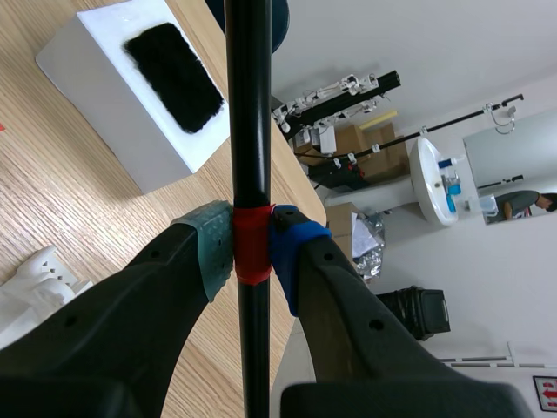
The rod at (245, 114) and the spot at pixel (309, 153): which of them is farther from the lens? the spot at pixel (309, 153)
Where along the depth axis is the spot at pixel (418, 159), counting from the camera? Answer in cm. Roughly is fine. 215cm
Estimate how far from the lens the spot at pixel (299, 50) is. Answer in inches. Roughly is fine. 70in
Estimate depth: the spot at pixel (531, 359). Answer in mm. 2144mm
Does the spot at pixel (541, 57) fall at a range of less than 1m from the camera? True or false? false
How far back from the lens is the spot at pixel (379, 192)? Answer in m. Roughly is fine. 2.46m
